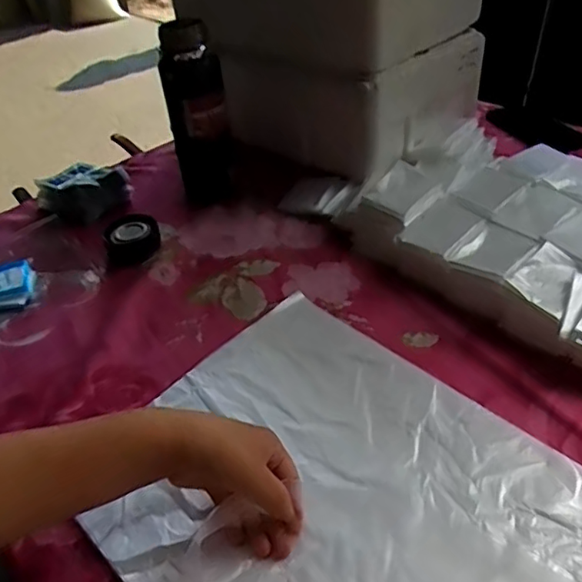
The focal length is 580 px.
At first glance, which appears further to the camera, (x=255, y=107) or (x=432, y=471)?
(x=255, y=107)

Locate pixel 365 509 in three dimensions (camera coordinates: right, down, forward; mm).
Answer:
(57, 167, 441)

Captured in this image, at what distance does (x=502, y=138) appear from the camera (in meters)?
0.843

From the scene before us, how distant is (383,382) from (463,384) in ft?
0.240

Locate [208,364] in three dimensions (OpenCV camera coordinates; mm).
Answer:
(-80, 71, 563)

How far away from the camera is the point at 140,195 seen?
0.801 meters

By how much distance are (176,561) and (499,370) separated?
0.325 m

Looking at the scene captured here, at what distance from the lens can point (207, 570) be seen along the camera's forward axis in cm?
41.2

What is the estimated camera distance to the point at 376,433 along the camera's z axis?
0.494 meters

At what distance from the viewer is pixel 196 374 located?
551 millimetres

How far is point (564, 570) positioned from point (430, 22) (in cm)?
63.3

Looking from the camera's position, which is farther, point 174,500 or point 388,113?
point 388,113

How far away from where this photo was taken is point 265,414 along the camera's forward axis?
0.511m

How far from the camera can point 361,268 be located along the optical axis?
656 mm

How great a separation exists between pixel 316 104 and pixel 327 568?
0.585 m

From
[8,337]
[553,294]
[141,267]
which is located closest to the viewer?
[553,294]

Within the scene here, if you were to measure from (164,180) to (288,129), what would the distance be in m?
0.192

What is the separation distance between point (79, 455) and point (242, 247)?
38.5 centimetres

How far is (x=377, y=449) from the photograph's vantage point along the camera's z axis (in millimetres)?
481

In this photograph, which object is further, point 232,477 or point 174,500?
point 174,500

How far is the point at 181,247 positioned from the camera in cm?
70.0

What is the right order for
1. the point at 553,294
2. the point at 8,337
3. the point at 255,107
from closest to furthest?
the point at 553,294, the point at 8,337, the point at 255,107

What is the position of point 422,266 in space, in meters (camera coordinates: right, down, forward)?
(0.141, -0.026, 0.616)
